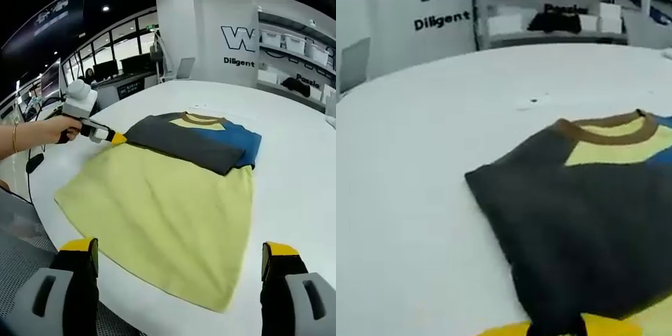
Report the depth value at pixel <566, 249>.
About 0.137 m.
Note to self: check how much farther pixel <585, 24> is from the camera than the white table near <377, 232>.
About 1.684 m.
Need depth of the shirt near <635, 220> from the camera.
About 0.149 m.
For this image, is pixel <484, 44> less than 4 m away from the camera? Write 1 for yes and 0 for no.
1
